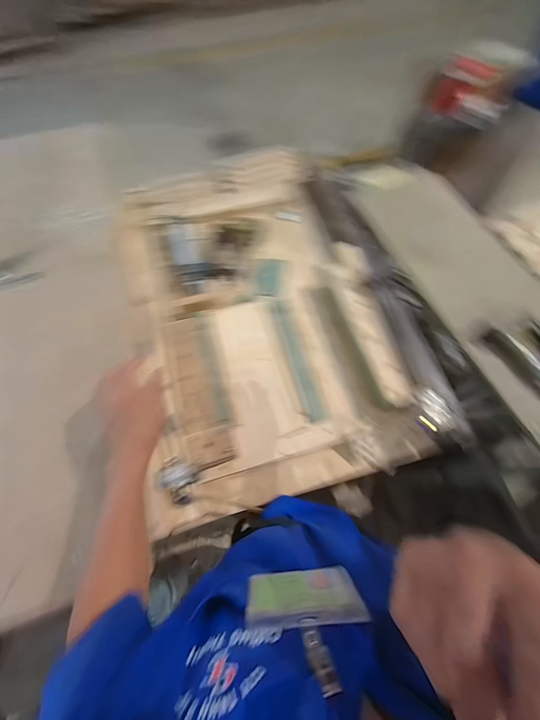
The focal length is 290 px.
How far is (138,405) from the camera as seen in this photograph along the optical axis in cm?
44.2

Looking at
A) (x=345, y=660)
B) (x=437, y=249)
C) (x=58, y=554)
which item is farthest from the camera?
(x=437, y=249)

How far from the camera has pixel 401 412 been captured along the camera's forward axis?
0.681 metres

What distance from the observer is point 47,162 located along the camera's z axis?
2.972 feet

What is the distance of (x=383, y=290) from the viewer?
74.6 centimetres

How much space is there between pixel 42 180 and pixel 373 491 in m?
1.708

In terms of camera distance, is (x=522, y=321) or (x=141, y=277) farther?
(x=141, y=277)

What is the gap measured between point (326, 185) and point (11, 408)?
1.020 meters

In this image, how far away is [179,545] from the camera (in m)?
1.334

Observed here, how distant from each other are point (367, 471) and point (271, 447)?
231 millimetres

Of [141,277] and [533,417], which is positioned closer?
[533,417]

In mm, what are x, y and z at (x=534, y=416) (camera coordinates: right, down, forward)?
(533, 113, 588)

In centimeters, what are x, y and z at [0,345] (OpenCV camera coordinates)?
(-55.8, -3.0, 60.5)

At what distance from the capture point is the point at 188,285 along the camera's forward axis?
82.7 centimetres

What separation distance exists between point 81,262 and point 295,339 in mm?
557

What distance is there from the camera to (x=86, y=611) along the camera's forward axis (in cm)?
34.0

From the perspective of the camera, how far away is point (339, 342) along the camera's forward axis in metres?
0.766

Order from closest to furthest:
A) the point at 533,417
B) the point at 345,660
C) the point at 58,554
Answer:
the point at 345,660 < the point at 58,554 < the point at 533,417

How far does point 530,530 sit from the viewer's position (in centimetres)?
124.7

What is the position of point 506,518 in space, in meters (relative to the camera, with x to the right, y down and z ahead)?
(1.057, 0.709, 1.302)

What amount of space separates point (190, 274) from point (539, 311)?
85.5 cm

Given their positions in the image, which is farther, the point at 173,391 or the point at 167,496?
the point at 173,391

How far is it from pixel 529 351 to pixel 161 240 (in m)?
0.936
